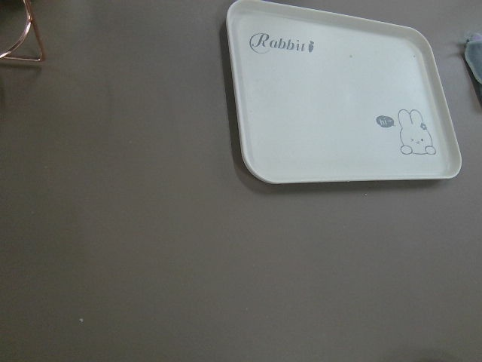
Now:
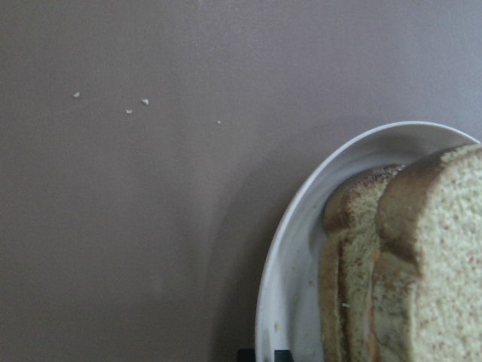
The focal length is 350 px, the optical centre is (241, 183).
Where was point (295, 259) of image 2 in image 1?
out of view
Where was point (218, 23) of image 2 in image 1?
[333, 345]
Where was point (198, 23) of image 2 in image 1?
[325, 350]
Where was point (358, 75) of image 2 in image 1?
[404, 339]
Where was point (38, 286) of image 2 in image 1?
out of view
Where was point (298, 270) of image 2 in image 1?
out of view
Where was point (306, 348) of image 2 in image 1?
out of view
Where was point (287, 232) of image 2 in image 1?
out of view
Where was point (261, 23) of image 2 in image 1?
[352, 334]
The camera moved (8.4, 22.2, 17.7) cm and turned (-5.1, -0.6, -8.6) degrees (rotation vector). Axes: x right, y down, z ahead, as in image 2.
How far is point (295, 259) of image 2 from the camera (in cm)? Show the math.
Match in image 1: out of view, so can't triangulate
Depth: about 16.9 cm
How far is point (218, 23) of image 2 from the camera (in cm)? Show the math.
Match in image 1: (333, 345)
Lens distortion: small
With the camera's turn undone = (333, 345) rotated by (5.1, 0.6, 8.6) degrees = (311, 321)
Disparity in y = 321 - 23 = 298 px
Pixels from centre = 321 - 183 = 138 px
Depth = (focal length * move down - pixels from centre * move ahead) / disparity = (350 * 22.2 - 138 * 17.7) / 298 = (7770 - 2442.6) / 298 = 5327.4 / 298 = 17.9 cm
